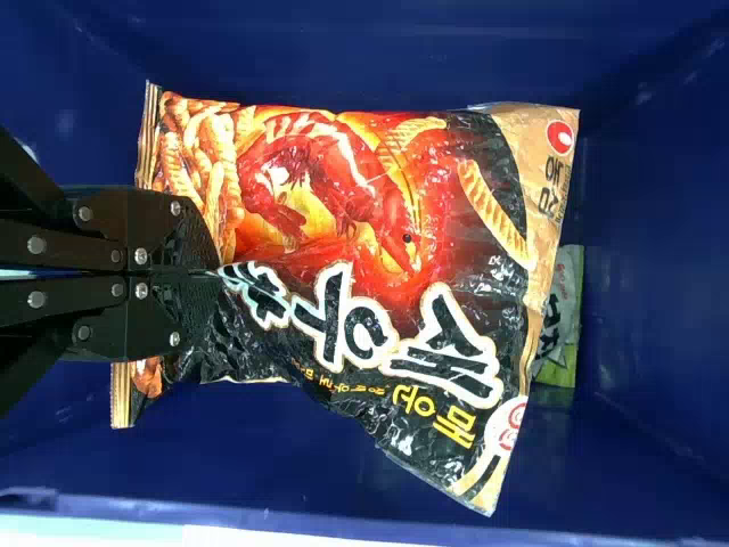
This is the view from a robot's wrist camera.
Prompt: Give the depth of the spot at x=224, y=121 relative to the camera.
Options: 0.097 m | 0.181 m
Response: 0.181 m

